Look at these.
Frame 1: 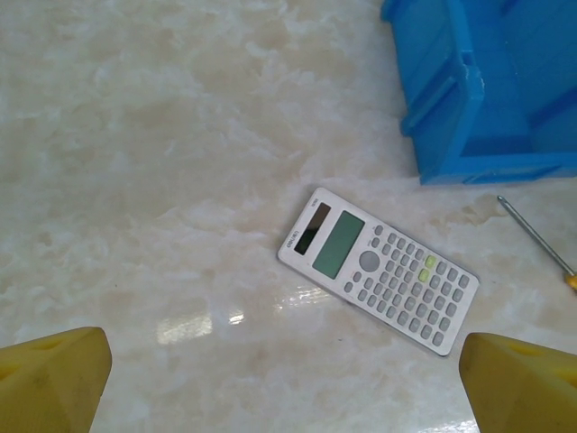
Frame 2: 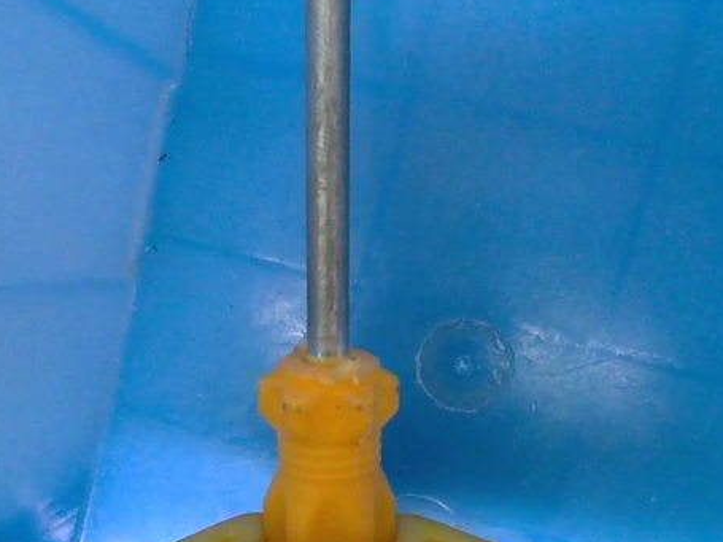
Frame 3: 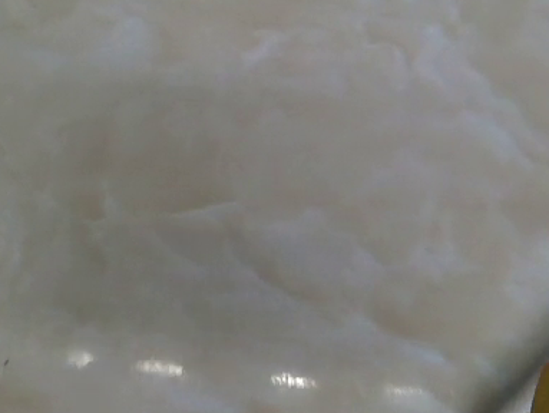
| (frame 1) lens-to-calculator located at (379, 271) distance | 31 cm |
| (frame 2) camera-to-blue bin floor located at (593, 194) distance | 11 cm |
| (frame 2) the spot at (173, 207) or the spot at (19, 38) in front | the spot at (19, 38) |
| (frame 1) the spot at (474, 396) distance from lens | 9 cm |
